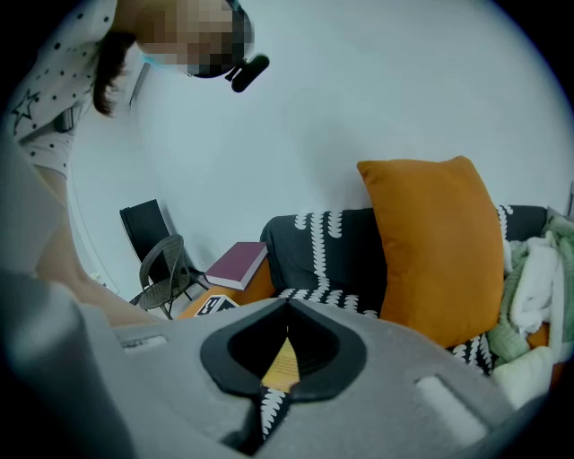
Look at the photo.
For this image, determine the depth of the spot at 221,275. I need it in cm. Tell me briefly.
About 40.4 centimeters.

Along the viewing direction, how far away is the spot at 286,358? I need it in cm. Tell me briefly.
The camera is 31.8 centimeters from the spot at 286,358.

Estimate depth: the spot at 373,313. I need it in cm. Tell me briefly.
I'd estimate 36.2 centimeters.

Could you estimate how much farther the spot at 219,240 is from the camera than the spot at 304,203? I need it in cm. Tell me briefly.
About 38.4 centimeters.

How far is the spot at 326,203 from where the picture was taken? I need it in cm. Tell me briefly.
Depth: 49.5 centimeters.

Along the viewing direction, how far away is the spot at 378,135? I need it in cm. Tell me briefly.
Roughly 32.4 centimeters from the viewpoint.

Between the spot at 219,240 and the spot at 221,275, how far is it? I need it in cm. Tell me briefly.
Best guess: 58.7 centimeters.

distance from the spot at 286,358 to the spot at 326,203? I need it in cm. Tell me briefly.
53.3 centimeters or so.

